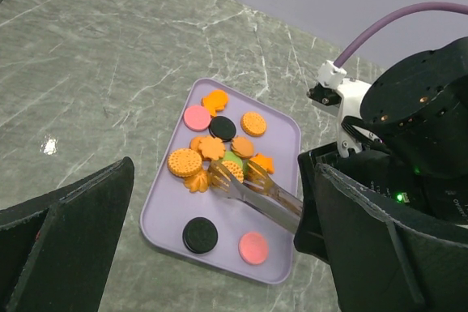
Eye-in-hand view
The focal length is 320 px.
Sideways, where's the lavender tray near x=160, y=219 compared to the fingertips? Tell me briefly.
9.2 cm left.

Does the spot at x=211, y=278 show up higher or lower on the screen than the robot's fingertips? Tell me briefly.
The spot at x=211, y=278 is lower in the picture.

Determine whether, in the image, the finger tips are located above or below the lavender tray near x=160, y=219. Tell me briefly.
In the image, the finger tips are above the lavender tray near x=160, y=219.

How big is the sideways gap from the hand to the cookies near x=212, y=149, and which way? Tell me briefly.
Probably 3.1 cm left.

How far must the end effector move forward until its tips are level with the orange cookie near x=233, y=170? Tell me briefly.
Looks like 17.5 cm.

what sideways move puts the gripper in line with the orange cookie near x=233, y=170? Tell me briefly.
My estimate is 0.1 cm right.

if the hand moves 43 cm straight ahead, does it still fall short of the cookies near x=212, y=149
Nope.

